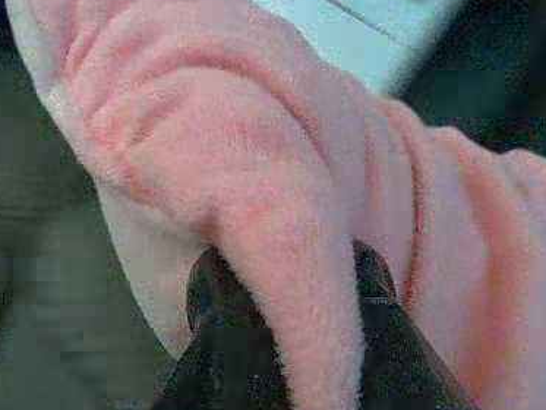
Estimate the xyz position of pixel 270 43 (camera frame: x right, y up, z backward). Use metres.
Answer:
(-0.001, 0.028, -0.106)

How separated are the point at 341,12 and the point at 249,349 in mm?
412

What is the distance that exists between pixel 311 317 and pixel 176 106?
46mm

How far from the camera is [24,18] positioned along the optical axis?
0.421ft

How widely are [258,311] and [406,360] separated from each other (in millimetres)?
17

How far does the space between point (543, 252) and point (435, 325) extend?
37mm

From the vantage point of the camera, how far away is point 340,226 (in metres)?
0.073

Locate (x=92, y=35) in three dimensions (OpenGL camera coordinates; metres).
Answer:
(-0.037, 0.034, -0.121)

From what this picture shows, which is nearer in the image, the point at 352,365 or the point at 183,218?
the point at 352,365

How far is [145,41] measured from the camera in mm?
113

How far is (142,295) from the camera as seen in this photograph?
0.386 feet

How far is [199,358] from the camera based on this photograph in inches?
2.45

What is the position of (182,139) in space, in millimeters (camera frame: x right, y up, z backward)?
(-13, 9, -87)

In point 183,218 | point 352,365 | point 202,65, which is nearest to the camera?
point 352,365

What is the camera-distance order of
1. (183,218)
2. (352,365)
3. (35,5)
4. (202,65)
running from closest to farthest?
(352,365) < (183,218) < (202,65) < (35,5)

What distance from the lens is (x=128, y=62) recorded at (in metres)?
0.111

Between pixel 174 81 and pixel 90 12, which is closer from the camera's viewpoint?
pixel 174 81

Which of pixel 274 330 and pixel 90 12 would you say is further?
pixel 90 12

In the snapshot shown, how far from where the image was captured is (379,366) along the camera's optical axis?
0.061 metres

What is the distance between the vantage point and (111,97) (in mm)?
108

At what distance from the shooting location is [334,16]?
442 mm
